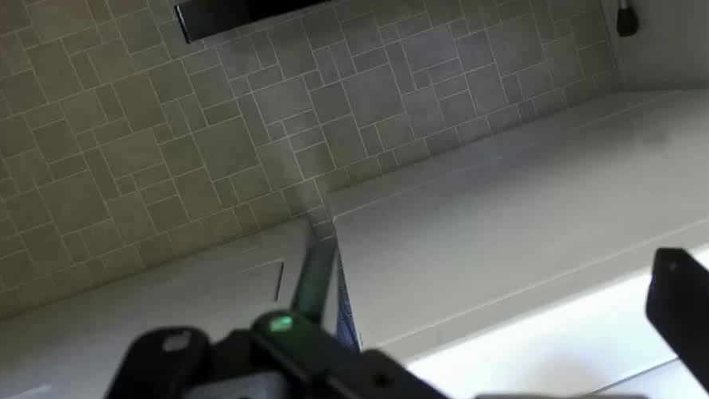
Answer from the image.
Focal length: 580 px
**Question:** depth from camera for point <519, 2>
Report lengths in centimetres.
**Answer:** 127.2 cm

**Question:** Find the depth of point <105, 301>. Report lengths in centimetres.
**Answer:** 114.4 cm

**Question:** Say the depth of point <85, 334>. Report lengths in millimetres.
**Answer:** 948 mm

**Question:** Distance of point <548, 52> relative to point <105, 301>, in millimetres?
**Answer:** 1063 mm

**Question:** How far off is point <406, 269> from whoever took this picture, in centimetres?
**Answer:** 61.3 cm

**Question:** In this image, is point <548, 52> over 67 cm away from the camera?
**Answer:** yes

